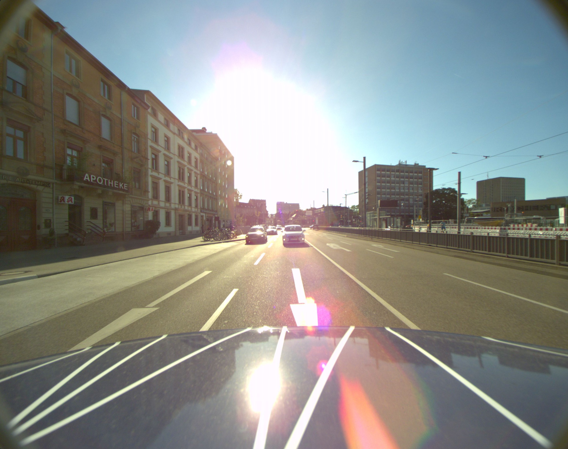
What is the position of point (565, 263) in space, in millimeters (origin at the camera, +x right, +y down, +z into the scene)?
(8416, 1097, 5984)

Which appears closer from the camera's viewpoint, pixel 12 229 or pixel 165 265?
pixel 165 265

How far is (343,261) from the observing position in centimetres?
846

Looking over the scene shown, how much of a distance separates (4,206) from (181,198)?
62.2ft

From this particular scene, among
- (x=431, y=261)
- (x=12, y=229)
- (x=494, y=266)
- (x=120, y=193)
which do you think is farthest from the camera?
(x=120, y=193)

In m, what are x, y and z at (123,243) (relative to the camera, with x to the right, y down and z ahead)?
(-14.04, 1.48, 17.38)

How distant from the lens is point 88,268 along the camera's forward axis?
7589 millimetres

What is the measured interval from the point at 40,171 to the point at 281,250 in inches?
641

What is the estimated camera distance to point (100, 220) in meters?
17.0

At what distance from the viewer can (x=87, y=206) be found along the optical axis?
15918 mm

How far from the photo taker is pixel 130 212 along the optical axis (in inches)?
795

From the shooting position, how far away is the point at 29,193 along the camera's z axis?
12658 mm

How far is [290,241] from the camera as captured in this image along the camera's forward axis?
1434cm

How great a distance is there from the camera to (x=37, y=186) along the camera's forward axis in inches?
496

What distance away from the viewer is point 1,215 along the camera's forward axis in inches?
512

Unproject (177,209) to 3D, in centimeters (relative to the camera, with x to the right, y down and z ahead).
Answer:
(-1543, -241, 2849)

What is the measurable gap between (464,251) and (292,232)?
10.4 m

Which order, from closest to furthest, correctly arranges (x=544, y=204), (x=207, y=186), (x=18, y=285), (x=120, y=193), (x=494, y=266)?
(x=18, y=285) → (x=494, y=266) → (x=120, y=193) → (x=207, y=186) → (x=544, y=204)

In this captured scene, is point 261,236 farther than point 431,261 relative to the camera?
Yes

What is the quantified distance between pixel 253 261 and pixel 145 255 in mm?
6090

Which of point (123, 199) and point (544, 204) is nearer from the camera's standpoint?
point (123, 199)

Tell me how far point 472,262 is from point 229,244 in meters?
15.4

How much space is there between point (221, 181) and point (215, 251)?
3974cm
